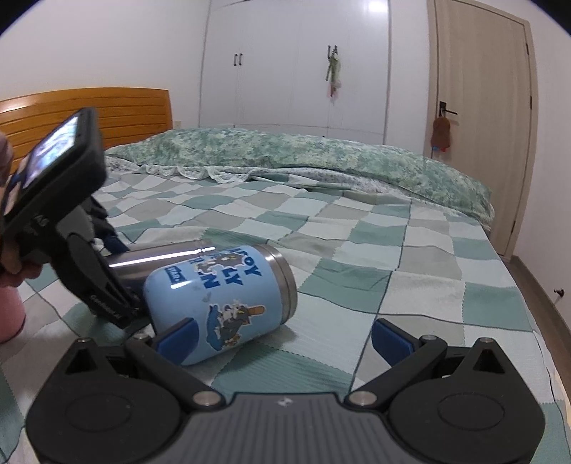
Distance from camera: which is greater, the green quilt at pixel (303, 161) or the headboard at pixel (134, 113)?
headboard
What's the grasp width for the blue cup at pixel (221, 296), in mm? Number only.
76
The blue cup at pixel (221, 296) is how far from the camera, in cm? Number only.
18.4
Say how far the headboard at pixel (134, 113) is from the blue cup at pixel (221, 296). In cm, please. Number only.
203.0
